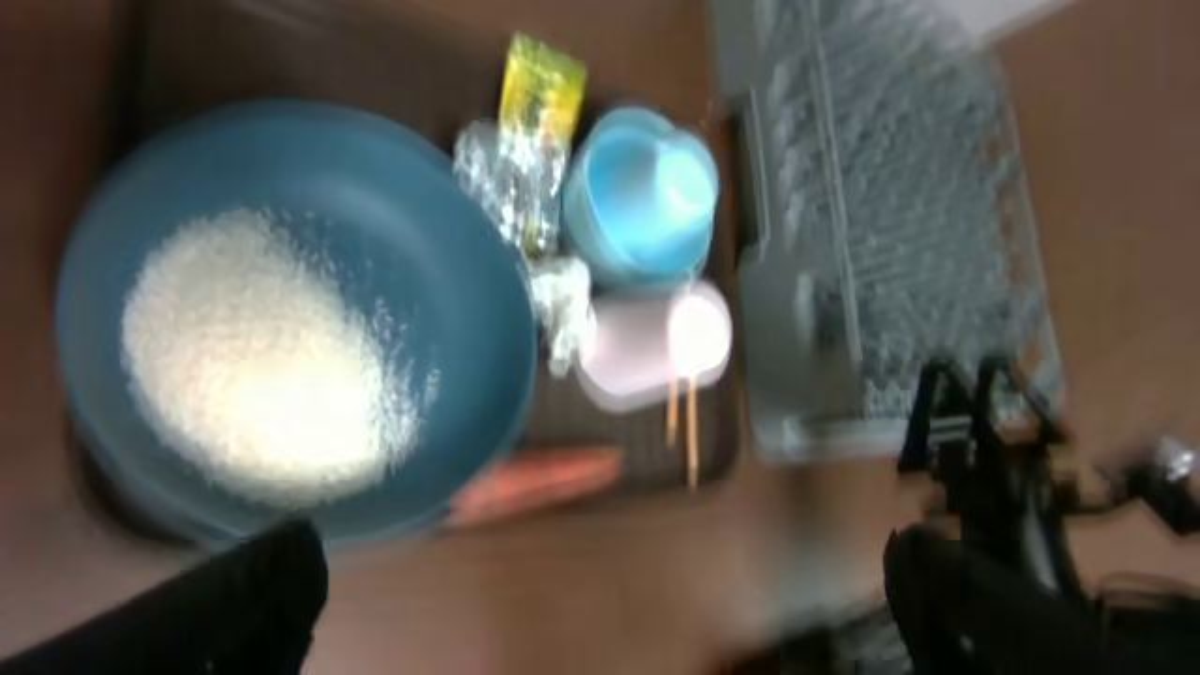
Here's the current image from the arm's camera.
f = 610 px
How wide should I open the fingers to get around the light-blue cup at pixel (644, 180) (m)? 0.096
Which has the larger distance to the camera, the light-blue cup at pixel (644, 180) or the wider light-blue dish at pixel (319, 162)? light-blue cup
